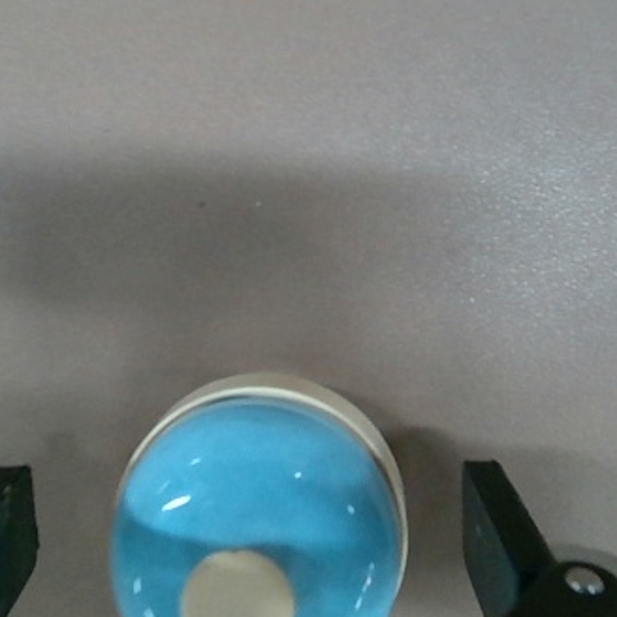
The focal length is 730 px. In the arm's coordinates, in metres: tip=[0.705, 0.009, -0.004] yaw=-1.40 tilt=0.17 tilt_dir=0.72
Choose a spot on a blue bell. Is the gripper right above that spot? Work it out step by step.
Blue bell: at (260, 529)
Spot straight below the gripper: (247, 476)
Error right in the picture ≈ 0.006 m
Error up in the picture ≈ 0.001 m
Picture right, in the arm's axes = (cos(yaw), sin(yaw)) = (cos(-1.40), sin(-1.40)) = (0.170, -0.985)
Picture up, in the arm's axes = (-sin(yaw), cos(yaw)) = (0.985, 0.170)
Move = error right · picture right + error up · picture up = 0.006 · (0.170, -0.985) + 0.001 · (0.985, 0.170) = (0.002, -0.006) m
Goal = tip + move = (0.705, 0.009) + (0.002, -0.006) = (0.707, 0.003) m
Length of the move = √(0.002² + (-0.006)²) = 0.006 m
Lined up (within 0.02 m)? 0.006 < 0.02, so yes
